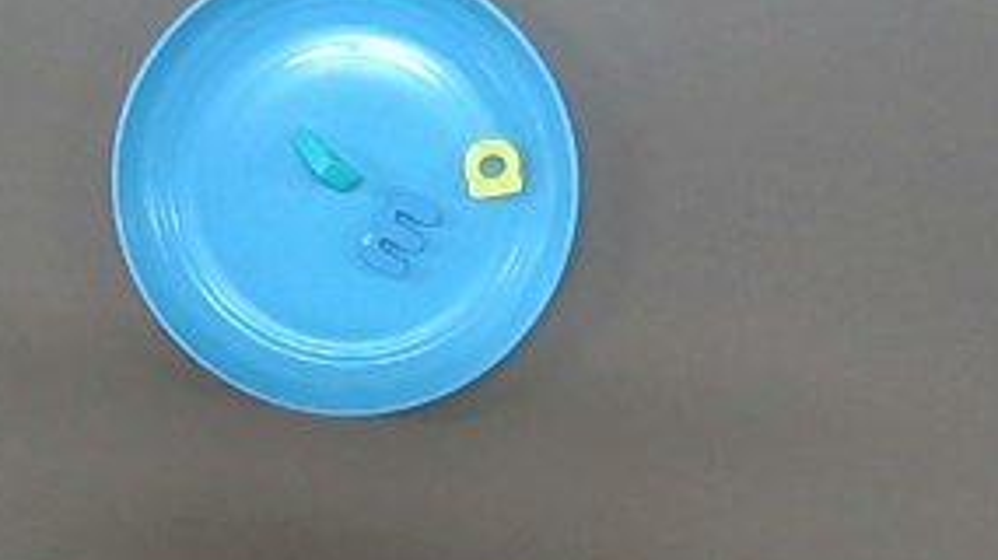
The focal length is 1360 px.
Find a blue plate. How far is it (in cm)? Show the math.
Position in the image: (320, 232)
Endpoints: (113, 183), (579, 183)
Apparent size = 579 - 113 = 466 px
Actual size ≈ 19.7 cm
Distance from the camera = focal length · actual size / apparent size = 1360 · 19.7 / 466 = 57.5 cm
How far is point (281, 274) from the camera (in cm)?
59.6
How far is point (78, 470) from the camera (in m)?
0.618
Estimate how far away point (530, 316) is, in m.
0.581
